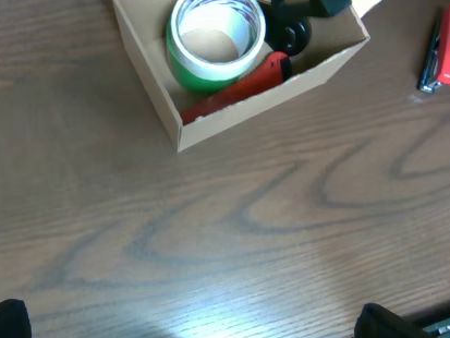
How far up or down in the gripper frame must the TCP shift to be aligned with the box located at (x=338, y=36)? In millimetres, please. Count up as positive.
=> 61
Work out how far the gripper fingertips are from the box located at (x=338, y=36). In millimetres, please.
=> 342
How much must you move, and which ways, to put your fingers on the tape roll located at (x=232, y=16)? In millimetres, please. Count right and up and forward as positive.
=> (44, 78, 335)
